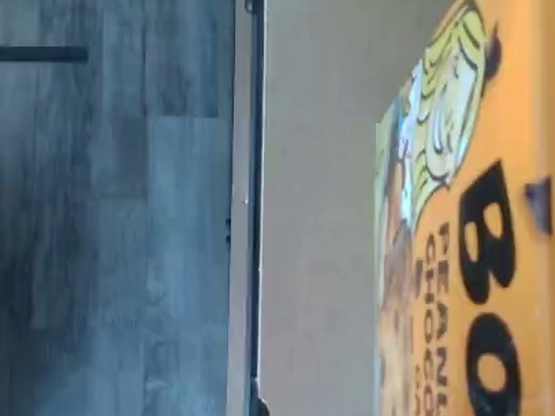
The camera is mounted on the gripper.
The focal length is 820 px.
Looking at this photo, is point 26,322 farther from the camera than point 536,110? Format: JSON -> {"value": true}
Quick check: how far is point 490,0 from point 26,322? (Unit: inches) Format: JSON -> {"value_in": 34.2}
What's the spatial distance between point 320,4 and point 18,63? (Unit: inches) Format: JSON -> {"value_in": 30.8}
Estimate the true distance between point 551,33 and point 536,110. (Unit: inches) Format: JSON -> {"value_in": 0.4}
